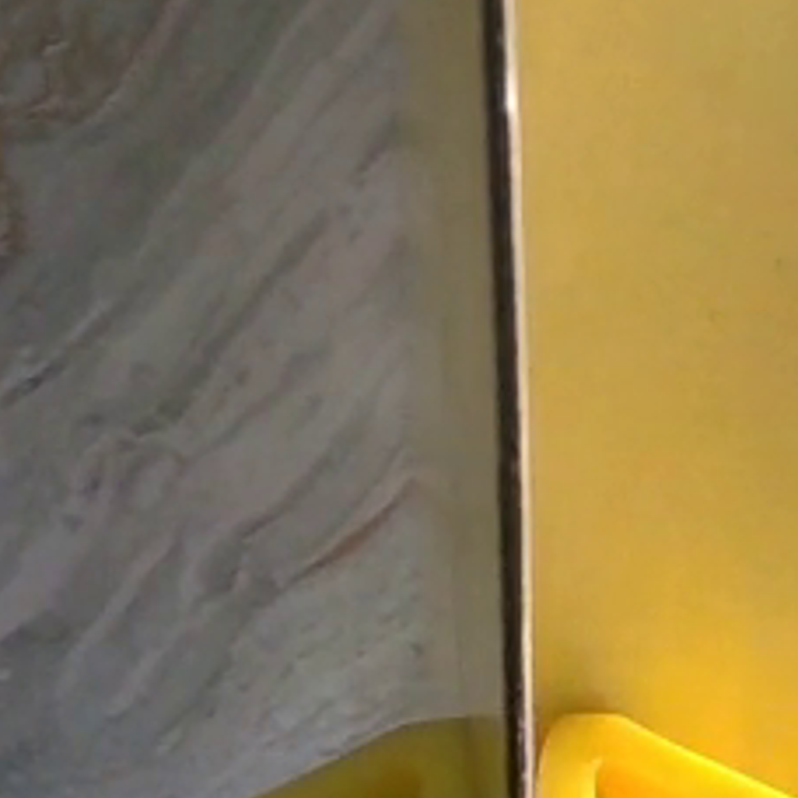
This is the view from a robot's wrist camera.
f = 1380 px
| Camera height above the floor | 20.3 cm |
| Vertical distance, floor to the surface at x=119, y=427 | 0.0 cm |
